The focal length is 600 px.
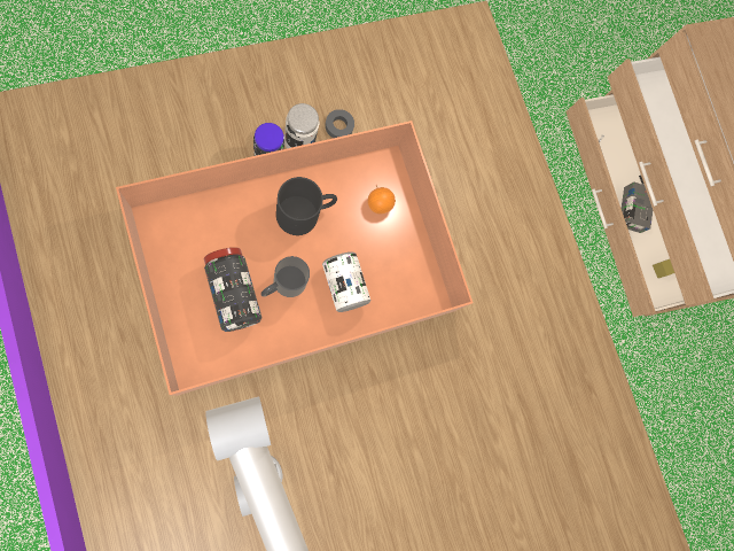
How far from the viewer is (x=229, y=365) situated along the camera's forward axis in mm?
1216

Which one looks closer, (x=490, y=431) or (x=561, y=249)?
(x=490, y=431)

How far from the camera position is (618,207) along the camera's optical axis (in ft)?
6.883

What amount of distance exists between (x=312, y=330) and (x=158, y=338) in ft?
1.007

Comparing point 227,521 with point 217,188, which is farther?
point 217,188

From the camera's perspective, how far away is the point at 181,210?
4.135ft

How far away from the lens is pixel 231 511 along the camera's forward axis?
3.829 ft

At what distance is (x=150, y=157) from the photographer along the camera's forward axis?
1.274 metres

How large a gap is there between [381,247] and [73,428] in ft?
2.319

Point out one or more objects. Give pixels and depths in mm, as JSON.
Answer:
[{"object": "mug", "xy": [301, 206], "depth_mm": 1302}, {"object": "jar", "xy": [301, 125], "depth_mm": 1214}]

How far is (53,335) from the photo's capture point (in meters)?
1.174

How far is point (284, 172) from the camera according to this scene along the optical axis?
131.4 cm

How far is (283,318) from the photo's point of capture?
125.3 cm

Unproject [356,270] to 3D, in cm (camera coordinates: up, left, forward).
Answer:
(1.0, 2.2, 122.9)

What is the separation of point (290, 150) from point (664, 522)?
3.688 ft

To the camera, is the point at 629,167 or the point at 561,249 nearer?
the point at 561,249

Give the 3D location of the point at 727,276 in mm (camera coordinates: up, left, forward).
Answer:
(-2, -1169, 1958)

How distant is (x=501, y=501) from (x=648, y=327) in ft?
4.385
